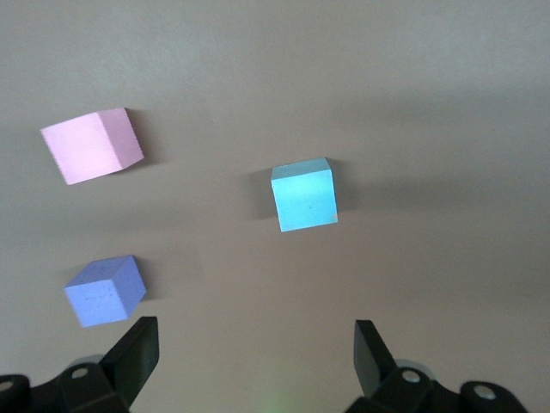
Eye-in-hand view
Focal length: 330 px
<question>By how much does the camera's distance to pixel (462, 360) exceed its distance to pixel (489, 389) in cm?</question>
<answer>Approx. 40.1 centimetres.</answer>
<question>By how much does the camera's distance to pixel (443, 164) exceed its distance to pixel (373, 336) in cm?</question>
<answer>Approx. 25.7 centimetres.</answer>
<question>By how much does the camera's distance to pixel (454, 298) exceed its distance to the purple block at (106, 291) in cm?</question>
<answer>Approx. 6.4 centimetres.</answer>
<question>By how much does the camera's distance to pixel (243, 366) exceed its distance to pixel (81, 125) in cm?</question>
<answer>Approx. 18.5 centimetres.</answer>
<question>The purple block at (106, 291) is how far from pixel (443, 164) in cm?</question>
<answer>Approx. 42.4 centimetres.</answer>
